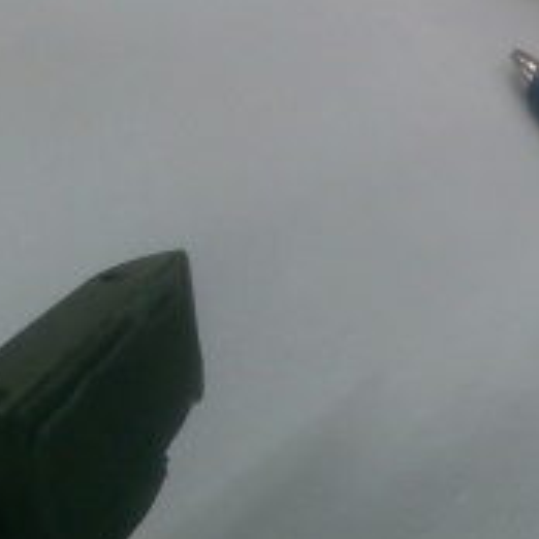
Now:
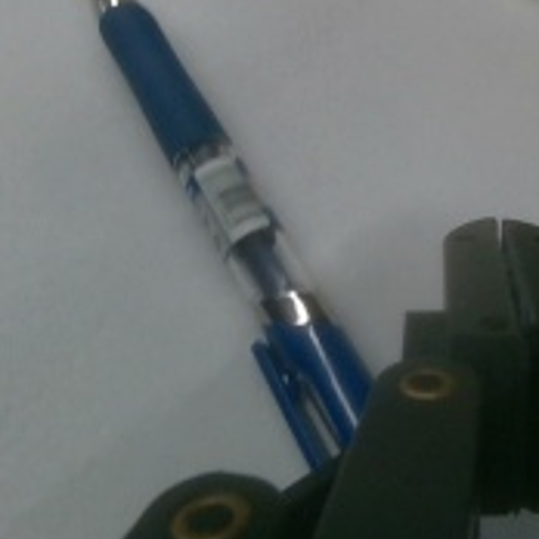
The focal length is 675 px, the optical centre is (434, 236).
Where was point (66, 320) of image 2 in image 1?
[528, 271]
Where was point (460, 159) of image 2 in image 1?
out of view
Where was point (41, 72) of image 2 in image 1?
[479, 113]
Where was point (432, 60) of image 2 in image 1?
out of view
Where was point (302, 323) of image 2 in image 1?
out of view
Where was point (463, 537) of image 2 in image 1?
on the gripper
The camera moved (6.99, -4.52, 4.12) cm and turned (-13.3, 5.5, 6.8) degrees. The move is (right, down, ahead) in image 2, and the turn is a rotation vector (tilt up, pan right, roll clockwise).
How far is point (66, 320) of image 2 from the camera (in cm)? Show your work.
In image 1: (528, 271)
Lens distortion: small
Without the rotation = (528, 271) rotated by (13.3, -5.5, -6.8) degrees = (458, 106)
Parallax in x = 458 - 66 = 392 px
Pixels from centre = 458 - 434 = 24 px
Depth = (focal length * move right - pixels from centre * move ahead) / parallax = (675 * 6.99 - 24 * 4.12) / 392 = (4718.25 - 98.88) / 392 = 4619.37 / 392 = 11.8 cm
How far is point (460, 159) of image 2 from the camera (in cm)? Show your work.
In image 1: out of view, so can't triangulate
Depth by eye ~ 13.9 cm
